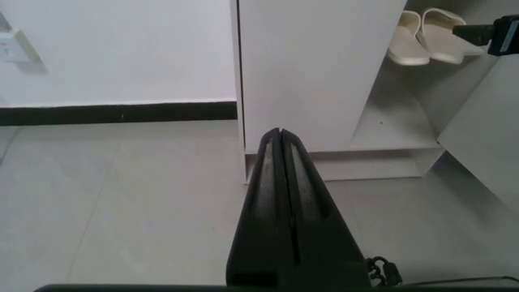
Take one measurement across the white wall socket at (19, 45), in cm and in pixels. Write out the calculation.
Actual span ≈ 6.4 cm
Edges: (19, 30), (19, 62)
Apparent span = 62 - 30 = 32 px
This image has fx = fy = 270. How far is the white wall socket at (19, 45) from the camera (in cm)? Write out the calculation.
Distance = focal length * actual span / apparent span = 270 * 6.4 / 32 = 54.0 cm
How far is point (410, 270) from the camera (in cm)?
47.8
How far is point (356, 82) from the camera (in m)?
0.39
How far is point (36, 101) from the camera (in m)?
0.64
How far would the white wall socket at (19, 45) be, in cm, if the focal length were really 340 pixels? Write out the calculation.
Distance = focal length * actual span / apparent span = 340 * 6.4 / 32 = 68.0 cm
